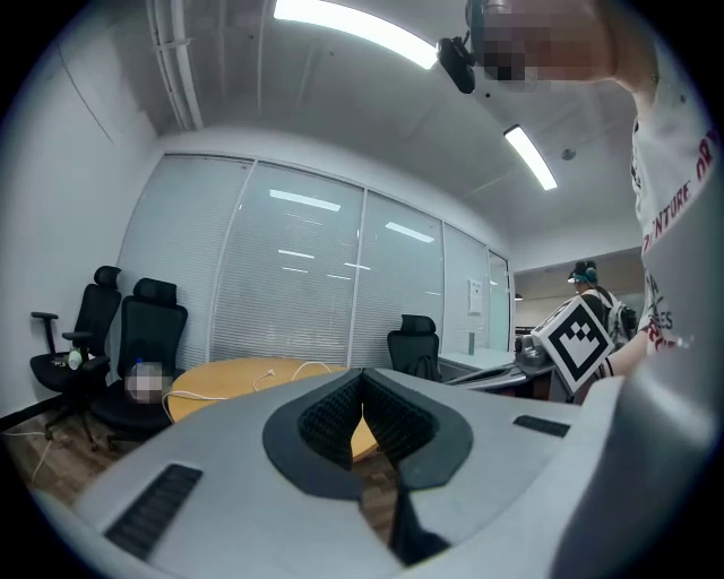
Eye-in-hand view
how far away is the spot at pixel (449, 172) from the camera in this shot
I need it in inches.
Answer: 90.2 in
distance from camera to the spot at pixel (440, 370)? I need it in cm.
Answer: 158.4 cm
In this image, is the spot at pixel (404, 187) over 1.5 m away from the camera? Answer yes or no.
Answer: Yes
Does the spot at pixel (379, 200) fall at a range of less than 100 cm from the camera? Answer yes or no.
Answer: No
